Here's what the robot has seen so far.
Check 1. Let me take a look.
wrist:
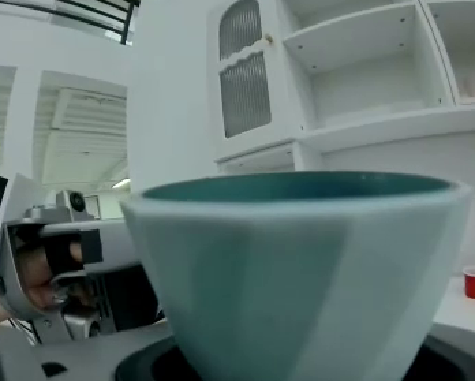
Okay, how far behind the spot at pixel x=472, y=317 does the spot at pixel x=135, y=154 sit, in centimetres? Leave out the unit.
146.3
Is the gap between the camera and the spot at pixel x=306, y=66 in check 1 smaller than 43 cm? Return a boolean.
False
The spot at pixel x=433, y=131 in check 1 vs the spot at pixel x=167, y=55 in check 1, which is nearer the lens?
spot at pixel x=433, y=131 in check 1
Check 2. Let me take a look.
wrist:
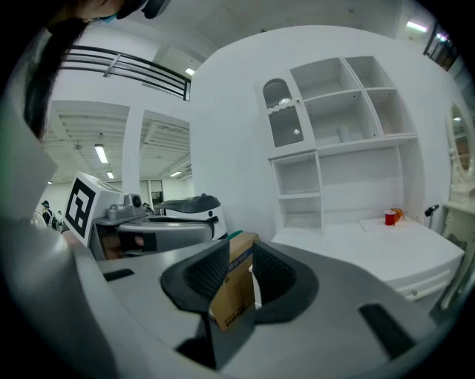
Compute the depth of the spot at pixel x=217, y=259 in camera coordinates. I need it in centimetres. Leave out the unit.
9.0
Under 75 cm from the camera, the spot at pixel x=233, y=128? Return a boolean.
False
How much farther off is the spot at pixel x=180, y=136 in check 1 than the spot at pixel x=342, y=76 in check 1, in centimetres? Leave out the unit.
61.1
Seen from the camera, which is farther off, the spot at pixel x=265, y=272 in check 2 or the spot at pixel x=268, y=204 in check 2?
spot at pixel x=268, y=204 in check 2
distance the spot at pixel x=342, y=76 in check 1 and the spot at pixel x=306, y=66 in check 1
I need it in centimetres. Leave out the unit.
13.4
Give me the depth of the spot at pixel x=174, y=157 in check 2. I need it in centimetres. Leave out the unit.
353.0
